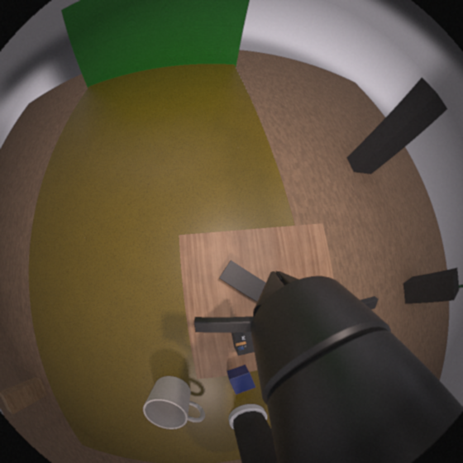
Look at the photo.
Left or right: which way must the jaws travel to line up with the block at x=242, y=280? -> Left.
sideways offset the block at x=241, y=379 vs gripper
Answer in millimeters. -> 21 millimeters to the left.
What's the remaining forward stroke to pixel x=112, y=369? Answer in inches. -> 2.3 inches.
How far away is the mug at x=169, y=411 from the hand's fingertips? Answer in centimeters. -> 38.3 centimeters.
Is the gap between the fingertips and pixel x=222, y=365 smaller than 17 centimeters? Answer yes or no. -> No.
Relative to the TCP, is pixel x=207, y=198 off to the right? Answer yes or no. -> No.
